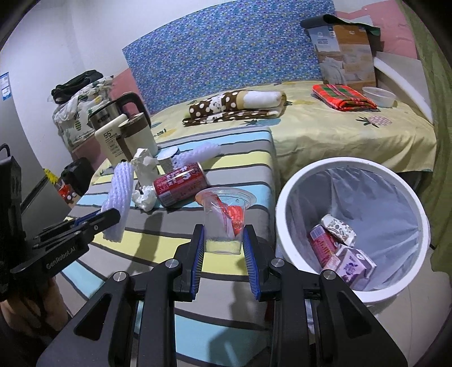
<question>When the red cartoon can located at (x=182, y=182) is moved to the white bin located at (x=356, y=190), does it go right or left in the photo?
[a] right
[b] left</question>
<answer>[a] right</answer>
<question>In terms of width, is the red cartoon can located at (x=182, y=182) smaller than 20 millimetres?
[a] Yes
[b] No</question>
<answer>[b] No</answer>
